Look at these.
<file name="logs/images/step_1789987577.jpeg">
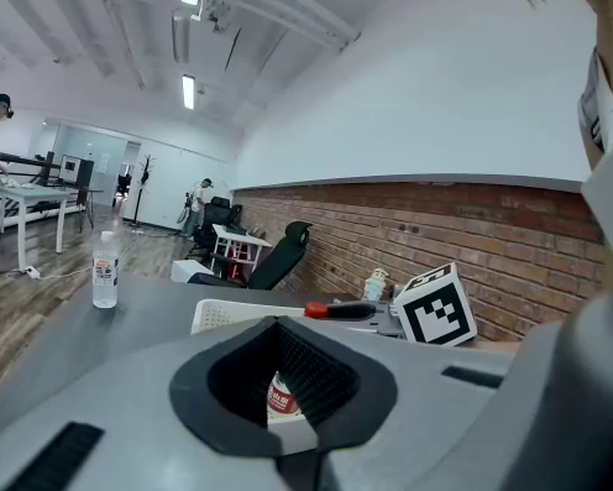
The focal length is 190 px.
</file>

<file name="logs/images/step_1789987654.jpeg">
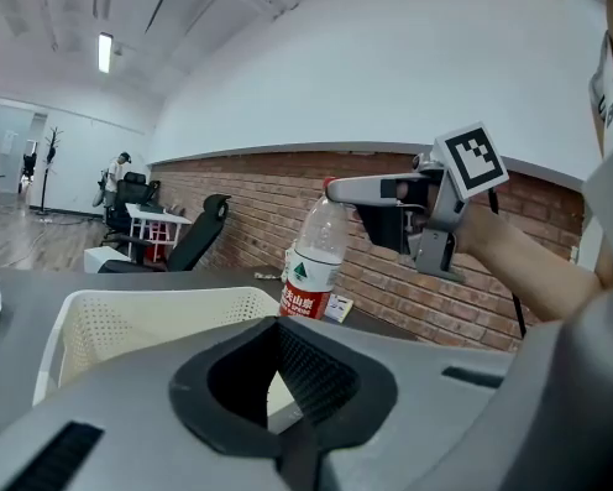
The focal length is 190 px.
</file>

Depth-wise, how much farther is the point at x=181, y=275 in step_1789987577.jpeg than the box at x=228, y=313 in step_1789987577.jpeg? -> 1.5 metres
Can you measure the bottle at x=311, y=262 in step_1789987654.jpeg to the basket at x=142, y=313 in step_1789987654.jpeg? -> 0.3 metres
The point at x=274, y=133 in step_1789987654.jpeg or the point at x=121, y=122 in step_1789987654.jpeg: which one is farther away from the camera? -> the point at x=121, y=122 in step_1789987654.jpeg
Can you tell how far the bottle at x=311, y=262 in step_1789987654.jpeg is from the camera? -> 0.2 metres
